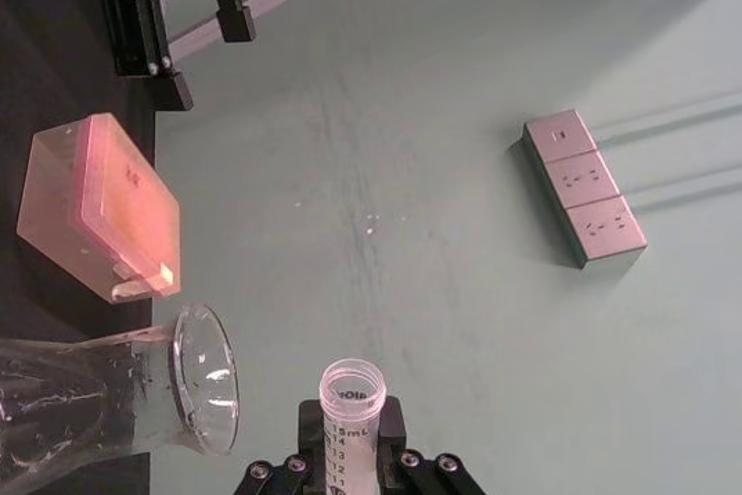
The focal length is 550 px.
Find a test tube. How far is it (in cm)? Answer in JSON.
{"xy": [352, 383], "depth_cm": 15.0}
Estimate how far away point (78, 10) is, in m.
0.47
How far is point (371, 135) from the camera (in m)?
0.97
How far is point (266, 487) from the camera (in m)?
0.13
